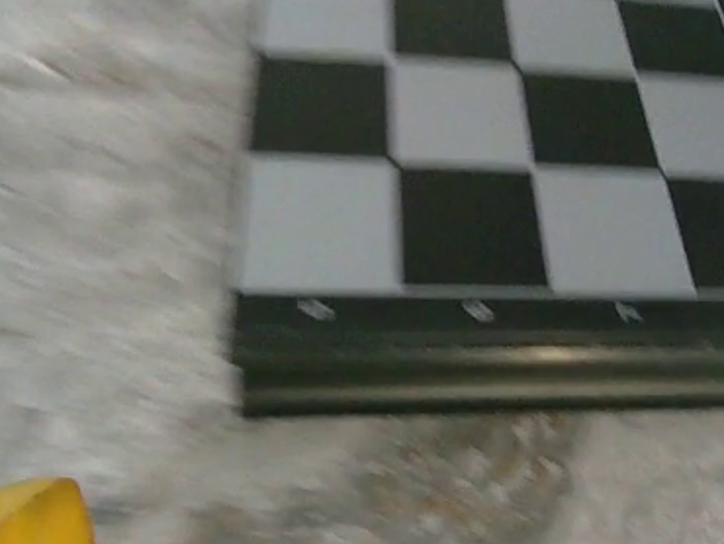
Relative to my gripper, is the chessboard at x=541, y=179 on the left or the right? Confirmed: right.
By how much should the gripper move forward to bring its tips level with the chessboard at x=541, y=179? Something like 0.130 meters.
